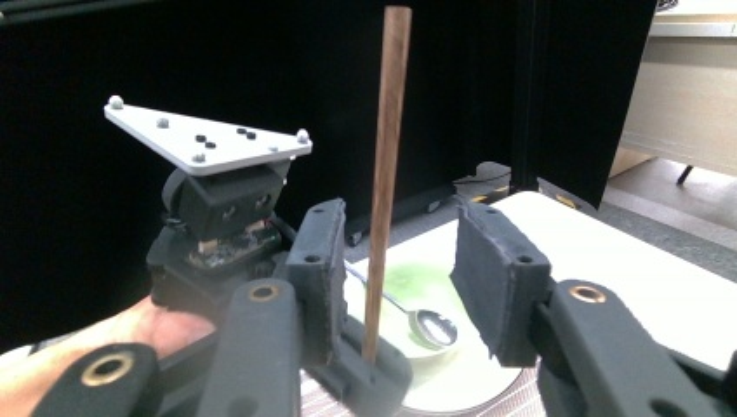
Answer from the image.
What distance separates the surface at x=350, y=25 from the camera? Answer: 1.16 m
Distance from camera: which is greater, the surface at x=581, y=49 or the surface at x=272, y=19? Answer: the surface at x=581, y=49
At what distance from the camera does the surface at x=706, y=145 appear? Answer: 1.29 m
Which is nearer in depth, the surface at x=423, y=52 or the surface at x=433, y=193? Answer: the surface at x=423, y=52
Does the surface at x=555, y=52 sit beyond the 2 m mark from the camera? (Y/N) Answer: N
how far away is the surface at x=555, y=52 from the surface at x=350, y=25 Answer: 0.71 m
